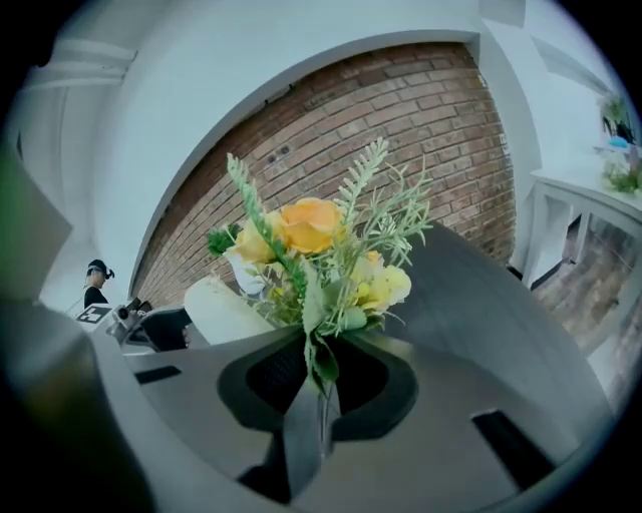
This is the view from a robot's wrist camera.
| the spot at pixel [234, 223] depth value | 75.4cm |
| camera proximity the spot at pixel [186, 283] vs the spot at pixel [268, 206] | the spot at pixel [268, 206] |
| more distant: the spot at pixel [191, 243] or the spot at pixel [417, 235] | the spot at pixel [191, 243] |
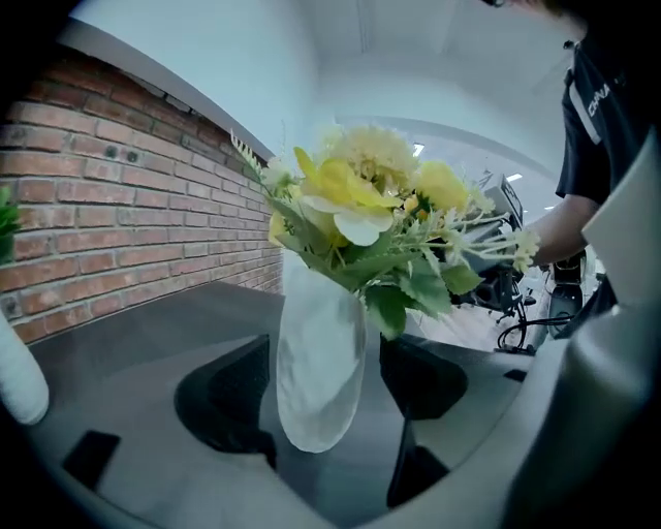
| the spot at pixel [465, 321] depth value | 170.0cm |
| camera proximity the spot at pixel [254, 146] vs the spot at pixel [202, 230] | the spot at pixel [202, 230] |
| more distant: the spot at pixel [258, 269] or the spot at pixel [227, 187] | the spot at pixel [258, 269] |
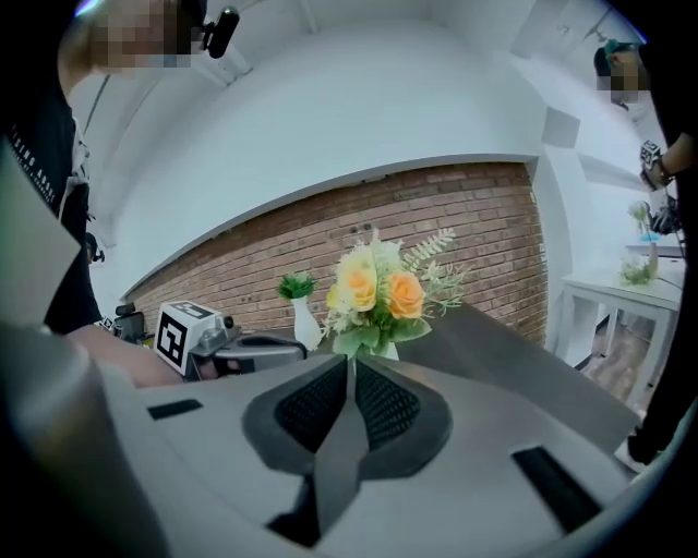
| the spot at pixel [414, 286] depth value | 14.3cm |
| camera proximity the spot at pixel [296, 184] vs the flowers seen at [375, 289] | the flowers seen at [375, 289] |
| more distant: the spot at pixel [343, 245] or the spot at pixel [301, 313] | the spot at pixel [343, 245] |
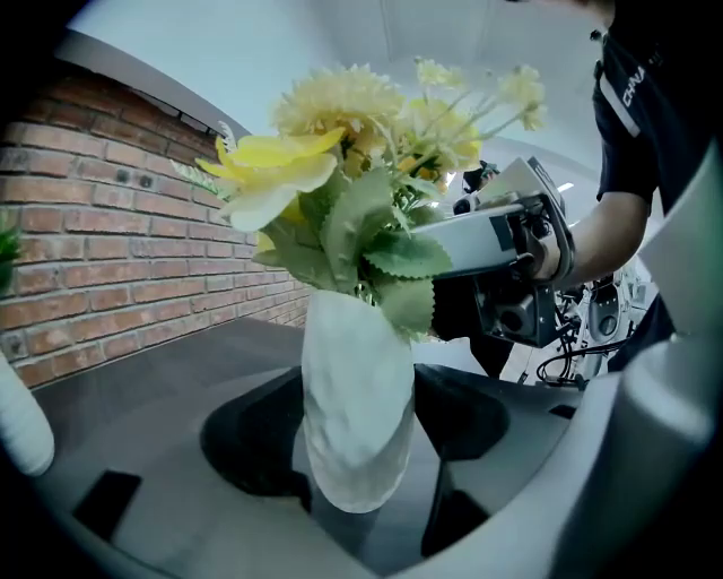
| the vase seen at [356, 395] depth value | 6.4cm |
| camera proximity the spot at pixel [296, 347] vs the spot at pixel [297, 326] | the spot at pixel [296, 347] |
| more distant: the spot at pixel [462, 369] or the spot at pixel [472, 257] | the spot at pixel [462, 369] |
